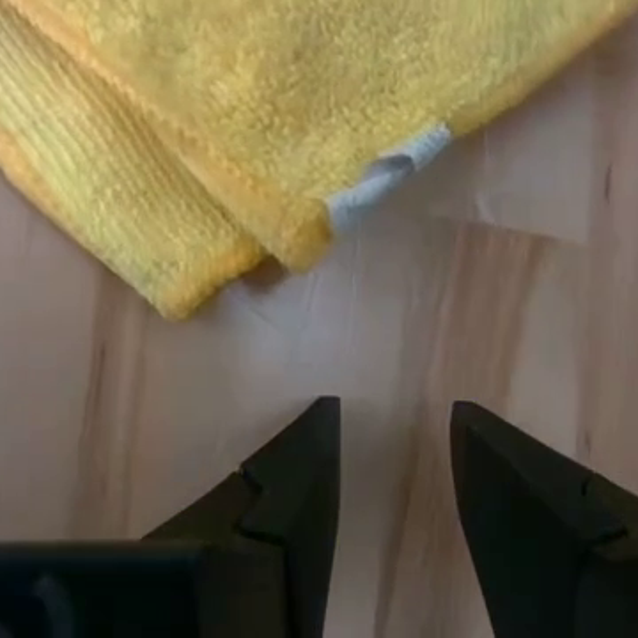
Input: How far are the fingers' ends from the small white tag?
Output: 4.6 cm
